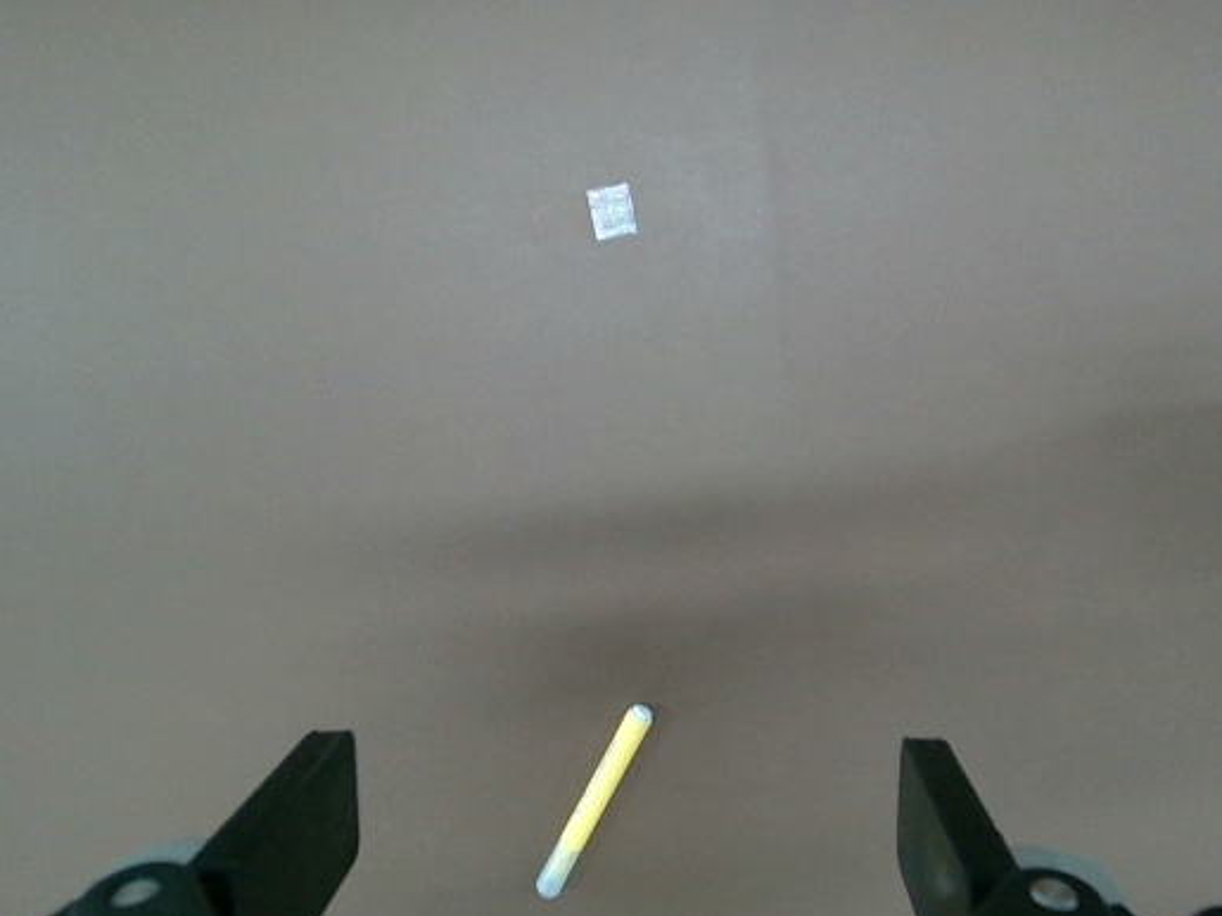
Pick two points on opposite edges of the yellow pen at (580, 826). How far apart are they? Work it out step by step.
True size ≈ 13.8 cm
Endpoints: (543, 898), (645, 705)
Size in pixels = √((645 - 543)² + (898 - 705)²) = 218 px
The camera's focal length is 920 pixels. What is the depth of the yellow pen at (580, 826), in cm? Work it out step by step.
Depth = focal length × true size / size in pixels = 920 × 13.8 / 218 = 58.2 cm
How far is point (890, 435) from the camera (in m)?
0.544
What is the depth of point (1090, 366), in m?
0.540
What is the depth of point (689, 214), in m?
0.532
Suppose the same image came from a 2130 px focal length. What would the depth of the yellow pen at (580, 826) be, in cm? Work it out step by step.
Depth = focal length × true size / size in pixels = 2130 × 13.8 / 218 = 134.8 cm
